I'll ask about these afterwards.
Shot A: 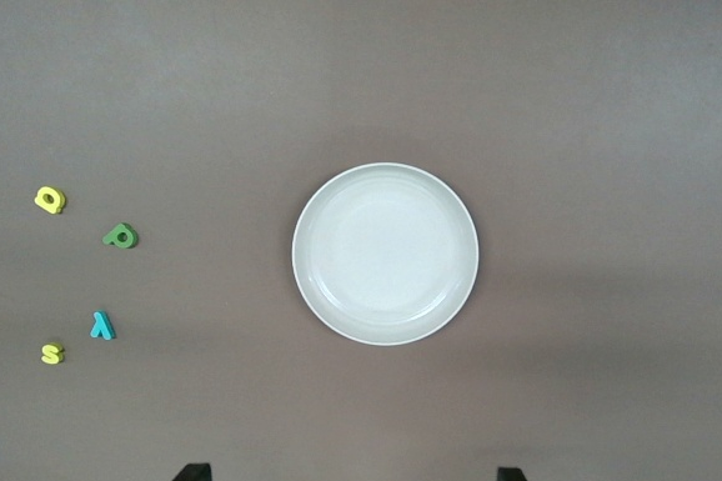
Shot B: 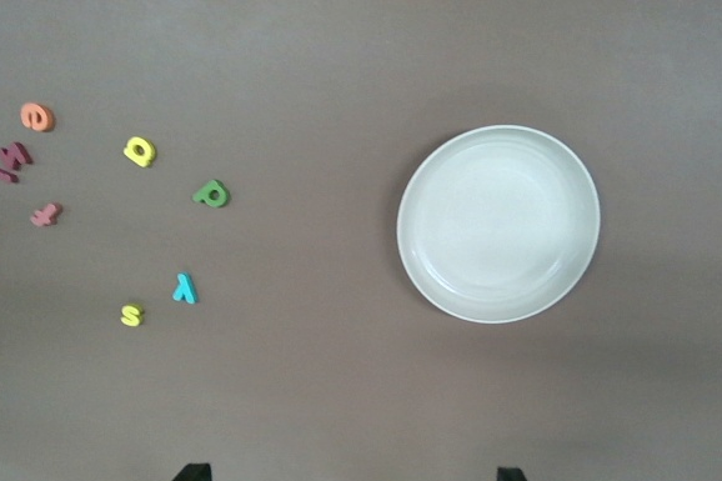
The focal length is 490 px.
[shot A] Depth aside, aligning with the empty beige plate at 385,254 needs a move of one centimetre right and seven centimetres up.
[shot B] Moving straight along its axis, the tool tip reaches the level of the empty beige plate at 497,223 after thirty-four centimetres.
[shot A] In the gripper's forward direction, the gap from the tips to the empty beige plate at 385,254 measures thirty-eight centimetres.
